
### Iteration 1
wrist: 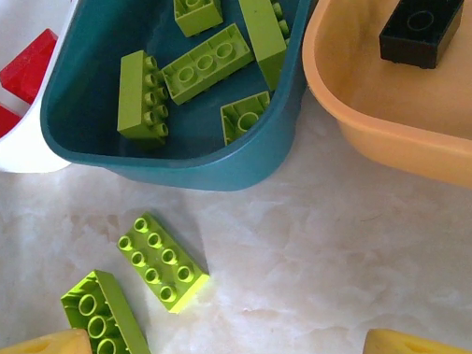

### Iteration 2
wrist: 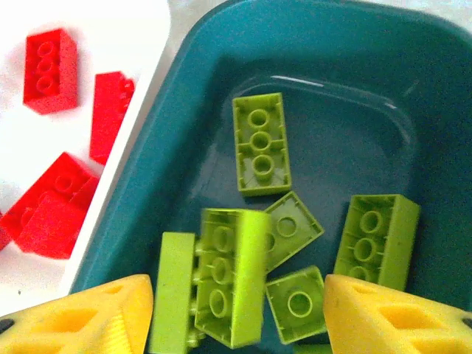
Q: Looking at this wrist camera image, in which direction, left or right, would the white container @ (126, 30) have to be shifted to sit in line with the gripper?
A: right
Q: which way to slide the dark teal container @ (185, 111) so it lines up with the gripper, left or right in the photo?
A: right
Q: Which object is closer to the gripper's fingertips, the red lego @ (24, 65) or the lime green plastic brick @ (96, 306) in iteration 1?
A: lime green plastic brick
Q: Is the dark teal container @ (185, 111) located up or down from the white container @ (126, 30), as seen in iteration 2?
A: down
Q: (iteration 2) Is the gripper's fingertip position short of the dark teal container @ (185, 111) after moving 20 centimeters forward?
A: no
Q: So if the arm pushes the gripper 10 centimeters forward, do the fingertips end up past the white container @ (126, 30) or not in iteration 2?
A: no
